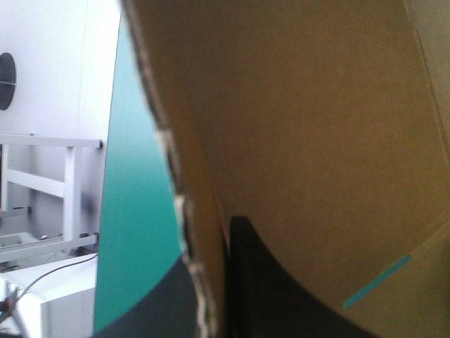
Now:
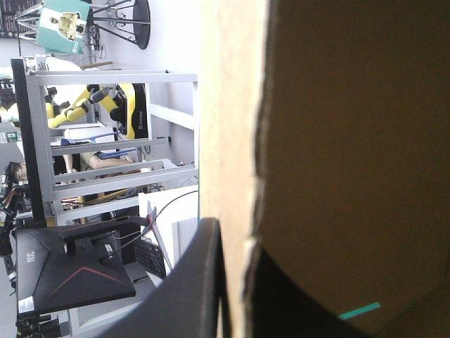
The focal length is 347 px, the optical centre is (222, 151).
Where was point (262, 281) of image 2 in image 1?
on the gripper
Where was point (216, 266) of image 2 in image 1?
on the gripper
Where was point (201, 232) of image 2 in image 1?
on the gripper
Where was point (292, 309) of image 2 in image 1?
on the gripper
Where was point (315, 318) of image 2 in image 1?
on the gripper
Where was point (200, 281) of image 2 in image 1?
on the gripper
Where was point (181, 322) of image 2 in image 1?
on the gripper
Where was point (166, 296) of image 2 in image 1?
on the gripper
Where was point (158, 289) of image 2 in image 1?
on the gripper
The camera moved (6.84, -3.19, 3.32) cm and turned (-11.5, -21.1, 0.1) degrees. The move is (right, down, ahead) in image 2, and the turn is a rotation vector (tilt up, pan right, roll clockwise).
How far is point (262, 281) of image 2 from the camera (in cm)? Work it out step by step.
Same point in image 1: it moves with the camera, so can't triangulate
Estimated depth ≈ 7.8 cm
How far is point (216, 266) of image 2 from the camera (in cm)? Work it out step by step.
Same point in image 1: it moves with the camera, so can't triangulate
Estimated depth ≈ 8.8 cm
